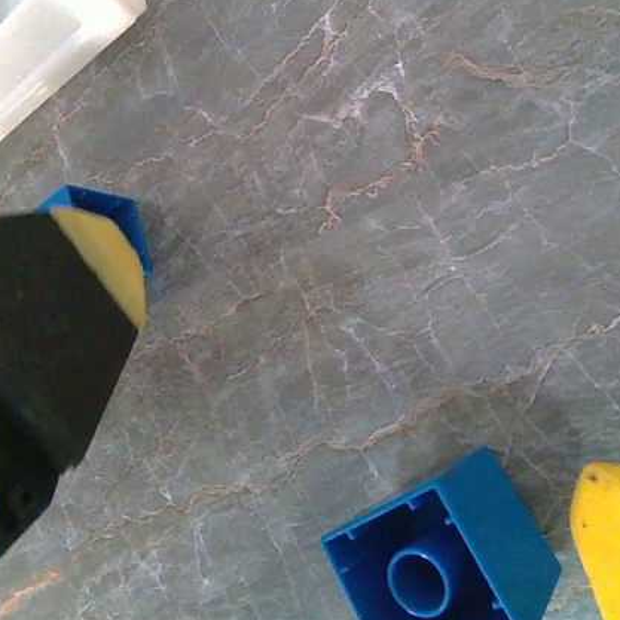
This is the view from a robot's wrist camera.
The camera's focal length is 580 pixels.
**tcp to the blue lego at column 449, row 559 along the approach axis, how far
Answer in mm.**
10 millimeters along the approach axis.

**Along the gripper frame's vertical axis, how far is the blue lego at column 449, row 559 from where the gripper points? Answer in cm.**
In the end effector's frame, the vertical correction needed to align with the blue lego at column 449, row 559 is 2.9 centimeters down.

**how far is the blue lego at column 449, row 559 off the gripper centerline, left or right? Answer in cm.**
3.4 centimeters right to line up with the blue lego at column 449, row 559.

